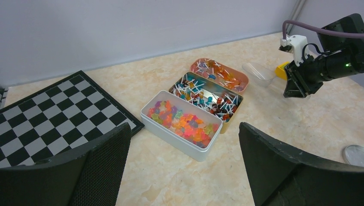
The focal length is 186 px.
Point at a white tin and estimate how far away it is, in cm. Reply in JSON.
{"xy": [183, 122], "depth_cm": 49.5}
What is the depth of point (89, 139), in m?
0.445
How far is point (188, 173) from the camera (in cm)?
42.3
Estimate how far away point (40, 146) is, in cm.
42.8
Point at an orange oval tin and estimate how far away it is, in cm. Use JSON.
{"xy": [219, 74], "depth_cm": 61.5}
